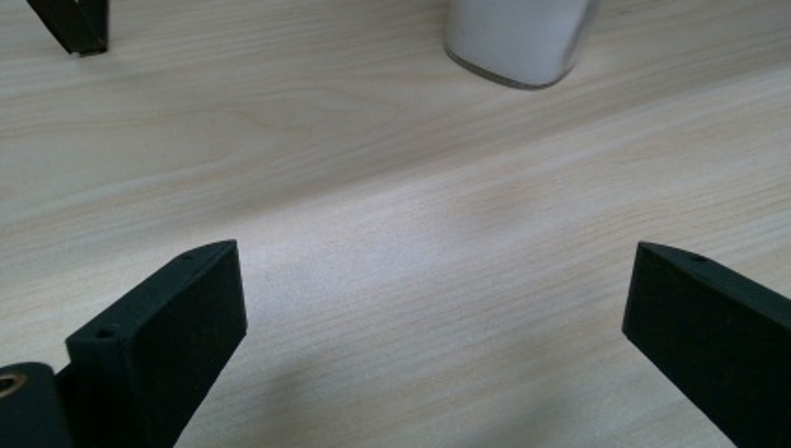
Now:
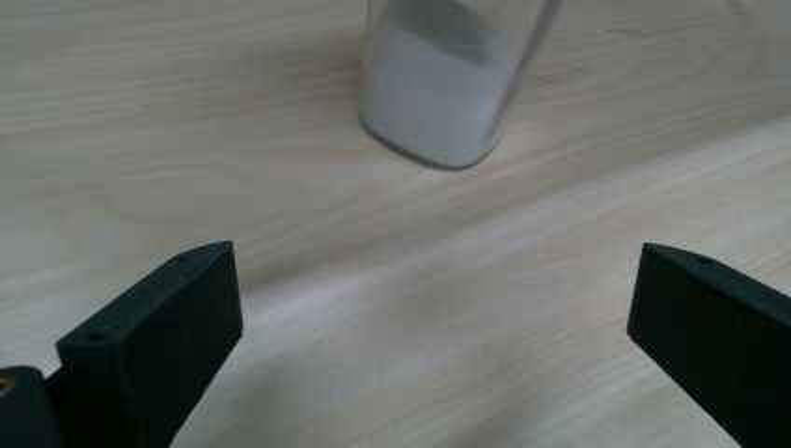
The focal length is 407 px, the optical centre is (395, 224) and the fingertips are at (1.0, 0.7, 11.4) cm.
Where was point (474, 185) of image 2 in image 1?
[552, 101]
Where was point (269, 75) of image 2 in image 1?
[365, 17]
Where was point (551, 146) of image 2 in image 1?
[626, 68]
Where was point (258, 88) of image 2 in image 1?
[355, 28]
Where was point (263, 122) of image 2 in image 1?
[362, 54]
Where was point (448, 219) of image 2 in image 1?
[524, 129]
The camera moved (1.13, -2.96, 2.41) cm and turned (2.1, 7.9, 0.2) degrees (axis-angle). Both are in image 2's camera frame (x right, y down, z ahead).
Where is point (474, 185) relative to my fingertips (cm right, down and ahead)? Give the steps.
Same point in image 1: (552, 101)
Lens distortion: small
With the camera's turn undone = (552, 101) rotated by (-2.1, -7.9, -0.2) degrees = (489, 121)
Shift in y = 121 - 185 = -64 px
Pixels from centre = 121 - 224 = -103 px
Depth = (focal length * move down - pixels from centre * move ahead) / shift = (407 * (-2.96) - (-103) * 2.41) / (-64) = (-1204.72 - (-248.23)) / (-64) = -956.49 / (-64) = 14.9 cm
Right of the camera = (x - centre x) * depth / focal length = (474 - 395) * 14.9 / 407 = 2.9 cm
Down from the camera = (y - centre y) * depth / focal length = (185 - 224) * 14.9 / 407 = -1.4 cm
From the fingertips = (right, down, depth) - fingertips = (2.9, -1.4, 14.9) - (1.0, 0.7, 11.4) = (1.9, -2.1, 3.5) cm
Would the fingertips close on that exact spot? no
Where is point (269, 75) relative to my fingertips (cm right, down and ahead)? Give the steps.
Same point in image 1: (365, 17)
Lens distortion: small
With the camera's turn undone = (365, 17) rotated by (-2.1, -7.9, -0.2) degrees = (308, 32)
Shift in y = 32 - 75 = -43 px
Pixels from centre = 32 - 224 = -192 px
Depth = (focal length * move down - pixels from centre * move ahead) / shift = (407 * (-2.96) - (-192) * 2.41) / (-43) = (-1204.72 - (-462.72)) / (-43) = -742 / (-43) = 17.3 cm
Right of the camera = (x - centre x) * depth / focal length = (269 - 395) * 17.3 / 407 = -5.4 cm
Down from the camera = (y - centre y) * depth / focal length = (75 - 224) * 17.3 / 407 = -6.3 cm
From the fingertips = (right, down, depth) - fingertips = (-5.4, -6.3, 17.3) - (1.0, 0.7, 11.4) = (-6.4, -7.0, 5.9) cm
Would the fingertips close on that exact spot? no
